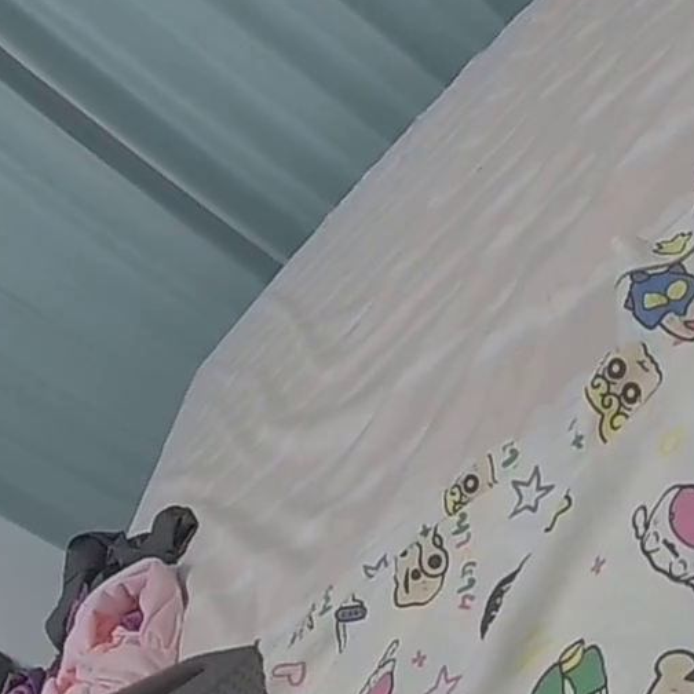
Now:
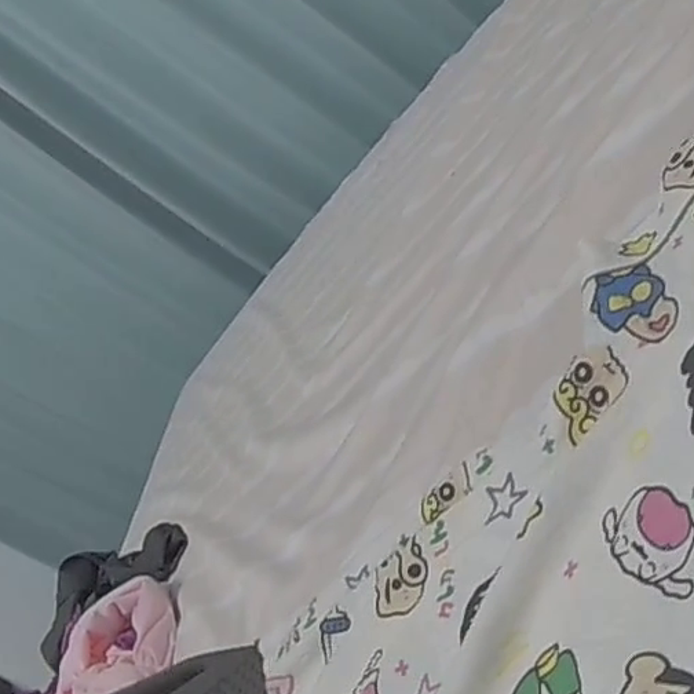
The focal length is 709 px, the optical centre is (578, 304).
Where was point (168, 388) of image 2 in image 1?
[181, 373]
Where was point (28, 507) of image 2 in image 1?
[34, 485]
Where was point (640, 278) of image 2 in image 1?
[676, 277]
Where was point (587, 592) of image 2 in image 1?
[615, 588]
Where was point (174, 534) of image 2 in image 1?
[184, 518]
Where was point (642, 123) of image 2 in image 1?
[677, 123]
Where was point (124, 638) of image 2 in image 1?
[131, 619]
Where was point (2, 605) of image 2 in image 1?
[5, 581]
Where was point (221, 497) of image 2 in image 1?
[233, 482]
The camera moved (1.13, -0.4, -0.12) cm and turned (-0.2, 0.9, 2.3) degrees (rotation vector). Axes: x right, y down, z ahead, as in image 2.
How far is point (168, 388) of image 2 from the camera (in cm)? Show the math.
In image 1: (181, 373)
Lens distortion: too large to triangulate
Depth by eye ≈ 182.1 cm
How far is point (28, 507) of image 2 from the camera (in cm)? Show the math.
In image 1: (34, 485)
Lens distortion: too large to triangulate
Depth by eye ≈ 192.6 cm
